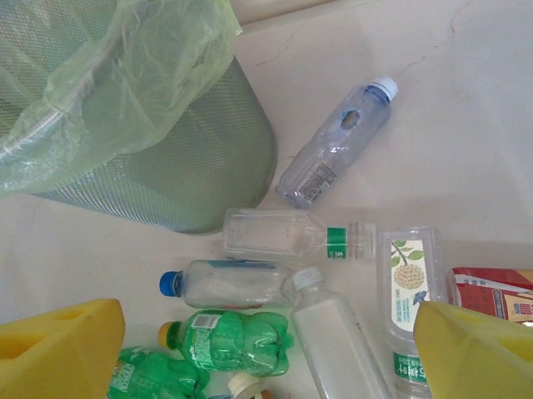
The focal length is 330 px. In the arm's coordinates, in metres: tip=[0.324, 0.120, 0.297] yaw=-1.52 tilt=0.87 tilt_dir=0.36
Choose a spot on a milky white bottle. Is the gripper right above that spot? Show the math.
Milky white bottle: at (333, 341)
Spot straight below the gripper: (355, 317)
Error right in the image ~ -0.021 m
Error up in the image ~ -0.021 m
Image right, in the arm's axes = (cos(yaw), sin(yaw)) = (cos(-1.52), sin(-1.52)) = (0.051, -0.999)
Image up, in the arm's axes = (-sin(yaw), cos(yaw)) = (0.999, 0.051)
Move = error right * image right + error up * image up = -0.021 * (0.051, -0.999) + (-0.021) * (0.999, 0.051) = (-0.022, 0.020) m
Goal = tip + move = (0.324, 0.120) + (-0.022, 0.020) = (0.302, 0.140) m
Distance to move = sqrt((-0.022)**2 + 0.020**2) = 0.030 m
Lined up (within 0.02 m)? 0.030 >= 0.02, so no
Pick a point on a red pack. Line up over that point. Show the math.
Red pack: at (491, 291)
Spot straight below the gripper: (355, 317)
Error right in the image ~ 0.112 m
Error up in the image ~ 0.020 m
Image right, in the arm's axes = (cos(yaw), sin(yaw)) = (cos(-1.52), sin(-1.52)) = (0.051, -0.999)
Image up, in the arm's axes = (-sin(yaw), cos(yaw)) = (0.999, 0.051)
Move = error right * image right + error up * image up = 0.112 * (0.051, -0.999) + 0.020 * (0.999, 0.051) = (0.026, -0.111) m
Goal = tip + move = (0.324, 0.120) + (0.026, -0.111) = (0.350, 0.009) m
Distance to move = sqrt(0.026**2 + (-0.111)**2) = 0.114 m
Lined up already (within 0.02 m)? 0.114 >= 0.02, so no
